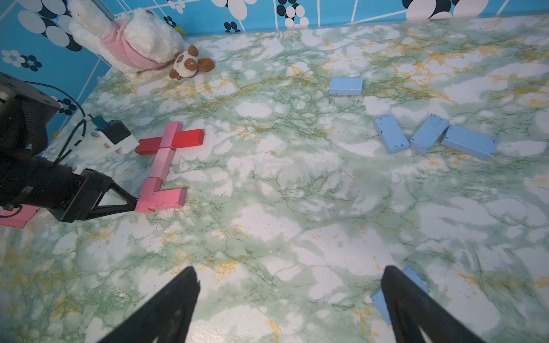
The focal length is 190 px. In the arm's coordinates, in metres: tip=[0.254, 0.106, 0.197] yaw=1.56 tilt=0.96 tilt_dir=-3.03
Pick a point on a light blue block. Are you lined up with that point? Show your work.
Light blue block: pixel (469, 142)
Where the gripper would land if lowered straight down: (310, 277)
Gap right in the picture ≈ 0.239 m
Gap up in the picture ≈ 0.164 m
Picture right, in the arm's axes = (cos(yaw), sin(yaw)) = (cos(1.56), sin(1.56)) = (0.011, 1.000)
Picture up, in the arm's axes = (-sin(yaw), cos(yaw)) = (-1.000, 0.011)
Move = gap right * picture right + gap up * picture up = 0.239 * (0.011, 1.000) + 0.164 * (-1.000, 0.011) = (-0.161, 0.241) m
New position = tip + move = (0.254, 0.106) + (-0.161, 0.241) = (0.093, 0.347) m
Distance to move = sqrt((-0.161)^2 + 0.241^2) = 0.290 m
Lined up (within 0.02 m)? 0.290 >= 0.02, so no
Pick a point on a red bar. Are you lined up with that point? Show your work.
Red bar: pixel (187, 138)
Where the gripper would land if lowered straight down: (310, 277)
Gap right in the picture ≈ -0.237 m
Gap up in the picture ≈ 0.230 m
Picture right, in the arm's axes = (cos(yaw), sin(yaw)) = (cos(1.56), sin(1.56)) = (0.011, 1.000)
Picture up, in the arm's axes = (-sin(yaw), cos(yaw)) = (-1.000, 0.011)
Move = gap right * picture right + gap up * picture up = -0.237 * (0.011, 1.000) + 0.230 * (-1.000, 0.011) = (-0.233, -0.234) m
New position = tip + move = (0.254, 0.106) + (-0.233, -0.234) = (0.021, -0.128) m
Distance to move = sqrt((-0.233)^2 + (-0.234)^2) = 0.330 m
Lined up (within 0.02 m)? 0.330 >= 0.02, so no
